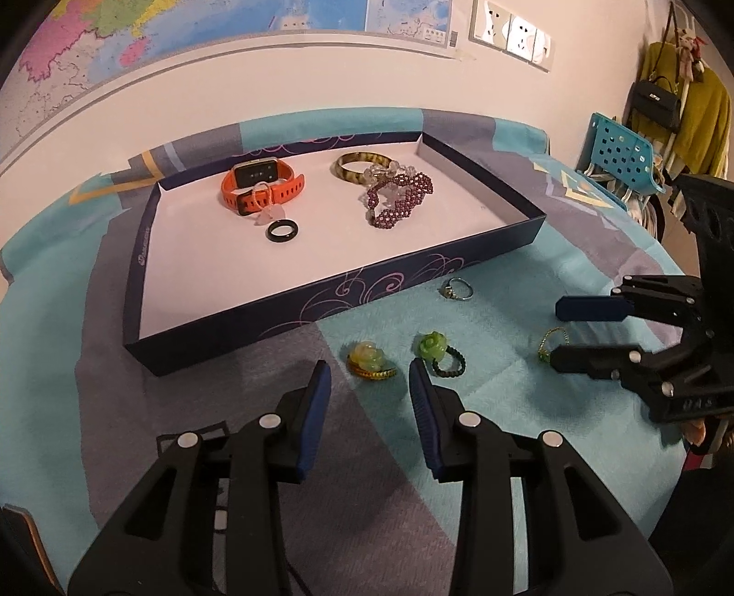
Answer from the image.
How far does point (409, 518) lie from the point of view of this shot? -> 8.9 cm
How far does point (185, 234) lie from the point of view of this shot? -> 18.5 cm
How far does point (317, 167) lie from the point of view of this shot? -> 26.1 cm
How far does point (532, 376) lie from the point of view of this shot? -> 13.7 cm
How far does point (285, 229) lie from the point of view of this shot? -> 19.6 cm
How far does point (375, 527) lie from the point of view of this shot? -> 8.6 cm
